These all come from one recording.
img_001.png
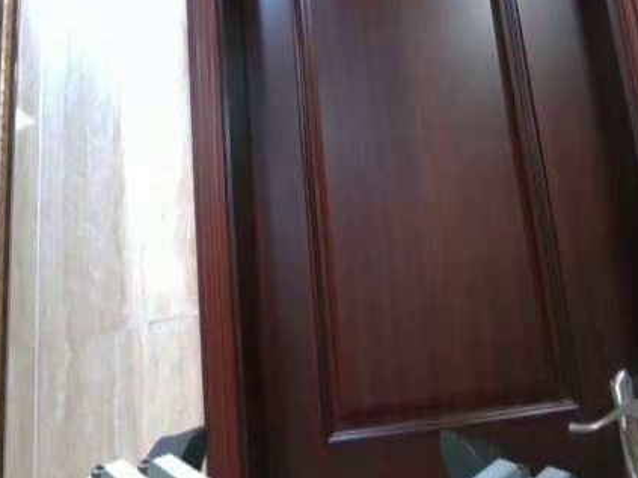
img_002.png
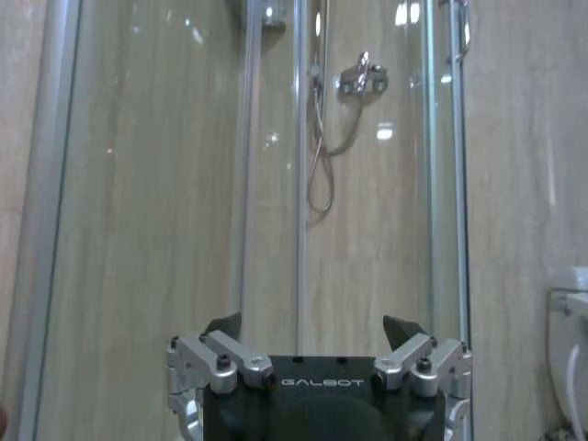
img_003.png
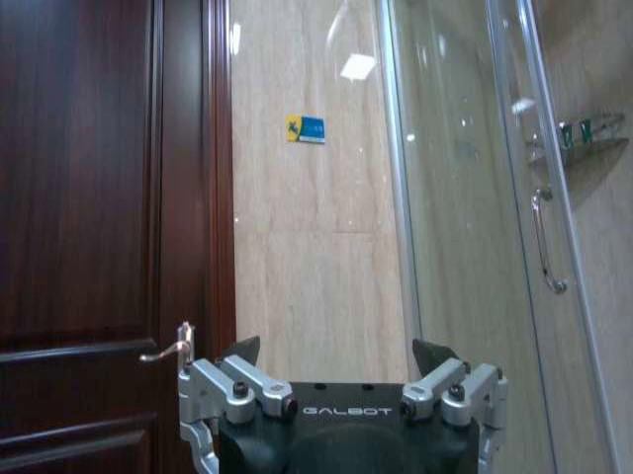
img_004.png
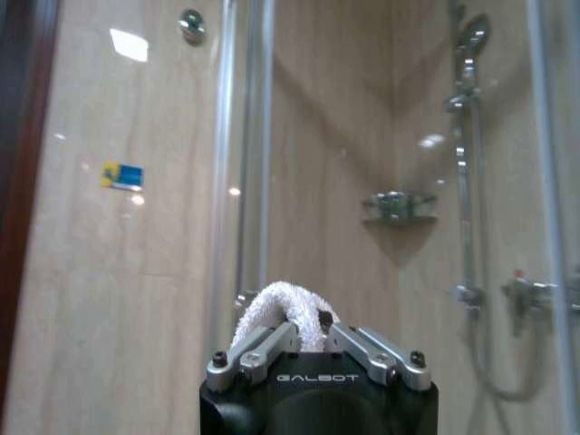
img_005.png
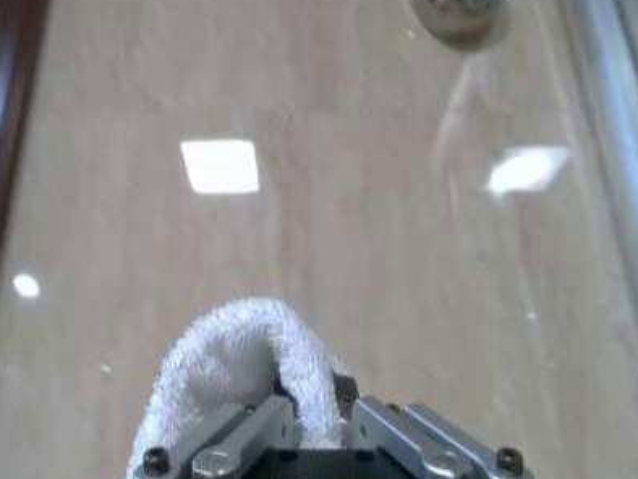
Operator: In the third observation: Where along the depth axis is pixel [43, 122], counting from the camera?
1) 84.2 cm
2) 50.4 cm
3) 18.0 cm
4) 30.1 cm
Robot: 1) 84.2 cm
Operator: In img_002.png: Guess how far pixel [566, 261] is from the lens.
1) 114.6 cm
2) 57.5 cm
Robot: 1) 114.6 cm
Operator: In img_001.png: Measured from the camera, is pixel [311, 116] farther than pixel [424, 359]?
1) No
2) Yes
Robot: 2) Yes
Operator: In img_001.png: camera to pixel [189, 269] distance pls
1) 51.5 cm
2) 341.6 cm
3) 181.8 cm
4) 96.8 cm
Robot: 4) 96.8 cm
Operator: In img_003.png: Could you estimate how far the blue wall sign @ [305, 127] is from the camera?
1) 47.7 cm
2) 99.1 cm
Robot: 2) 99.1 cm
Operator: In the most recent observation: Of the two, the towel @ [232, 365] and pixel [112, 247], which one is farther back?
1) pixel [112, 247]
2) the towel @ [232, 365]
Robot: 1) pixel [112, 247]
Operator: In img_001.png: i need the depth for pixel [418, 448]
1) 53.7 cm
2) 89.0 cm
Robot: 2) 89.0 cm
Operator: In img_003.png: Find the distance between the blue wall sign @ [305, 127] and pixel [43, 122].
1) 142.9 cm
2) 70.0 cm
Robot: 2) 70.0 cm
